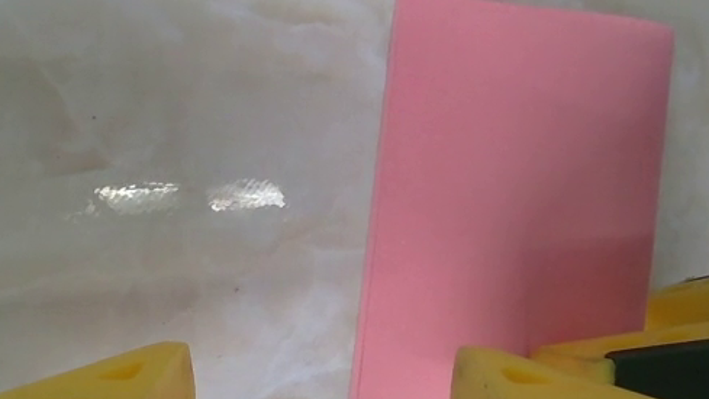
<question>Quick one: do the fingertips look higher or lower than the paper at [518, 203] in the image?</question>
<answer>lower</answer>
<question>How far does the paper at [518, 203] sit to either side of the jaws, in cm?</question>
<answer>6 right</answer>
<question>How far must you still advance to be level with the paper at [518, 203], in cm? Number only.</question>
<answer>8</answer>
